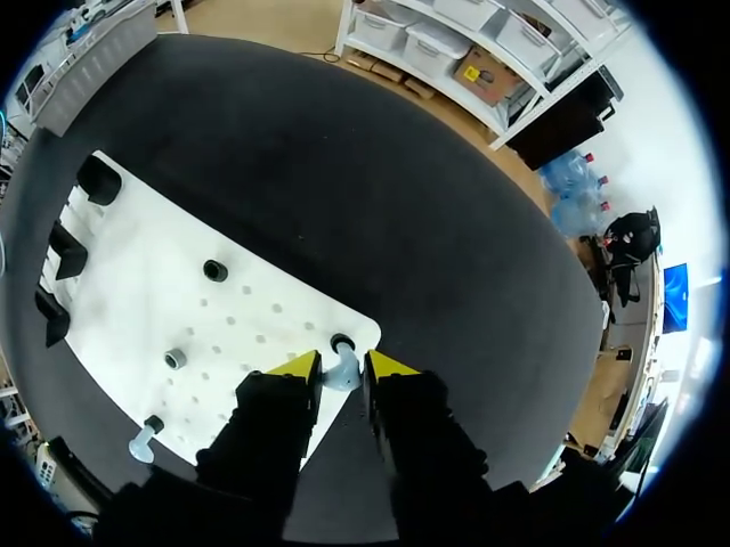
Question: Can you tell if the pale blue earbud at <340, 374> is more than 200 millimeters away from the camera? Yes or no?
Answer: no

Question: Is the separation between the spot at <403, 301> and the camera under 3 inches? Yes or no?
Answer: no

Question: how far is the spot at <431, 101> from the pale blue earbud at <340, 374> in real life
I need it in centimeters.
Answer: Just about 154.2 centimeters.

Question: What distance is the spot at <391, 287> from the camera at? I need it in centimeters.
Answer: It's 14.6 centimeters away.

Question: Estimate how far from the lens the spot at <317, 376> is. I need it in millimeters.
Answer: Roughly 93 millimeters.

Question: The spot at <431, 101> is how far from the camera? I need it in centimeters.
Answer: The camera is 113.9 centimeters from the spot at <431, 101>.

